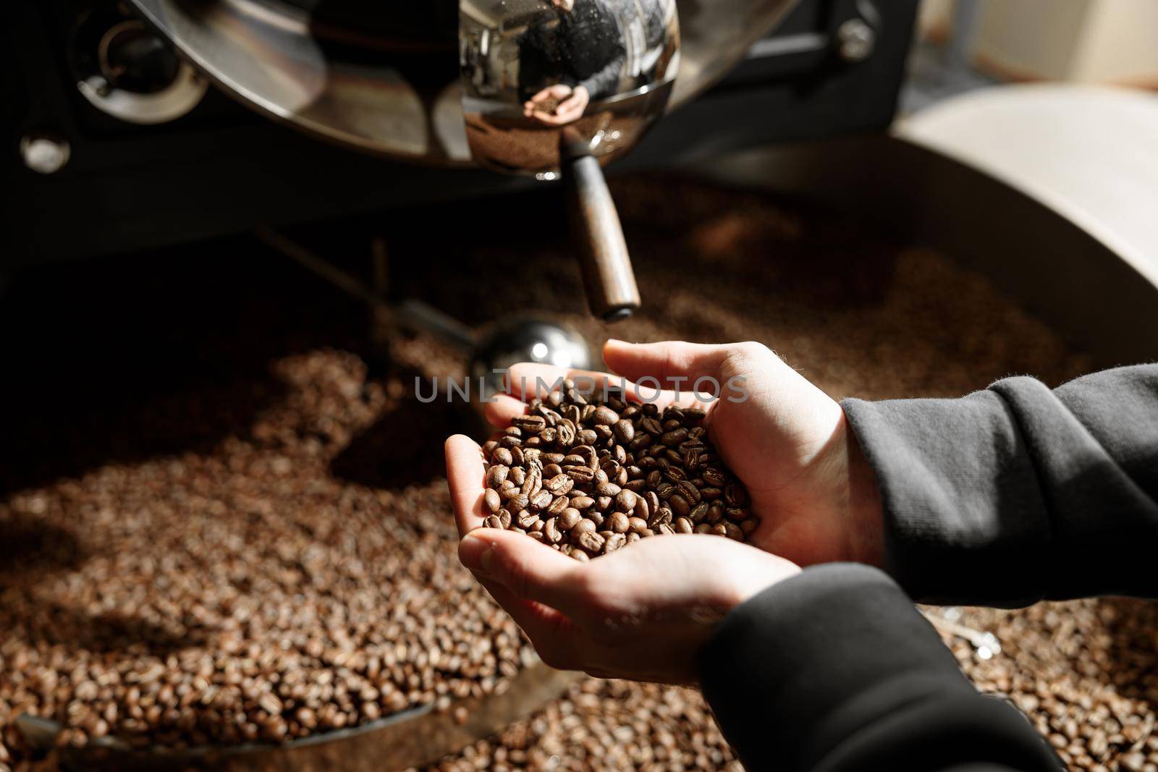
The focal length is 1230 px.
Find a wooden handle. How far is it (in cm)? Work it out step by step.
Pixel: (599, 239)
Edges: (577, 153), (619, 320)
Size in the image = √((619 − 577)² + (320 − 153)²) = 172 px
Actual size ≈ 9.5 cm
Distance = focal length × actual size ÷ size in the image = 1230 × 9.5 ÷ 172 = 67.9 cm
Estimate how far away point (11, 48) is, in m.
0.78
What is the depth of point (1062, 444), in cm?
68.5
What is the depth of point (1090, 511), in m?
0.68
